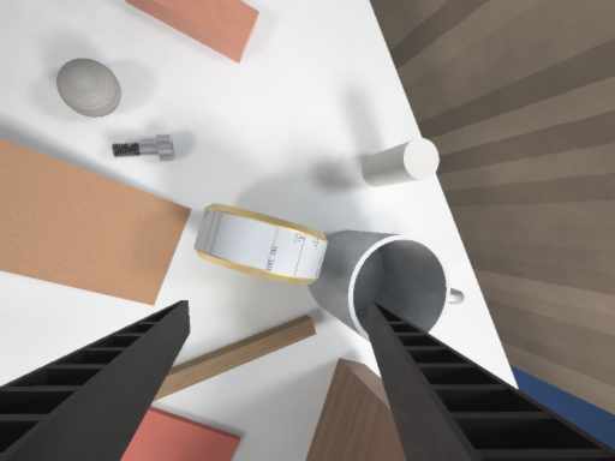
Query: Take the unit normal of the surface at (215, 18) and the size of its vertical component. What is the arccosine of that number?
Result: about 0°
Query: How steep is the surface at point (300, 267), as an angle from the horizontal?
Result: about 26°
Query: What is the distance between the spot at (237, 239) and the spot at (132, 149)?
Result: about 10.9 centimeters
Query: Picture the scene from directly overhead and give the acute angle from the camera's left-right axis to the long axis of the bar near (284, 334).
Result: about 16°
